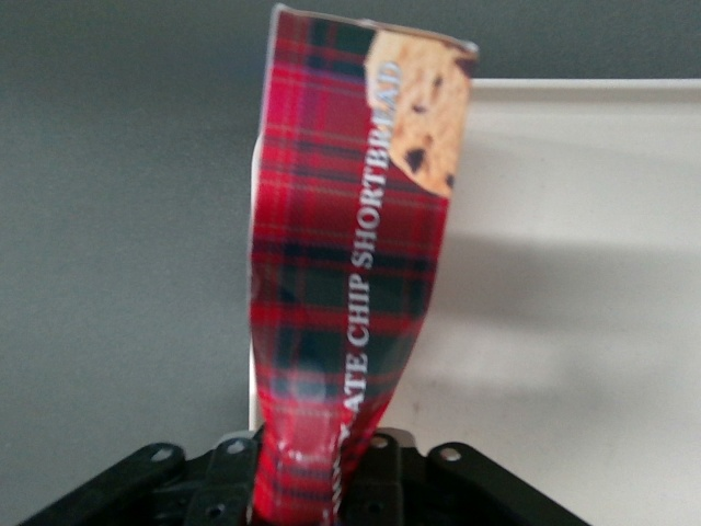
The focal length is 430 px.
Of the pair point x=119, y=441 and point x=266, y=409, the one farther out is point x=119, y=441.
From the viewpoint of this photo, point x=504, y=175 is 17.9 centimetres away.
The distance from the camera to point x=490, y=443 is 19.1 centimetres.
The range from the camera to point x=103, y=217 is 20.3 centimetres.
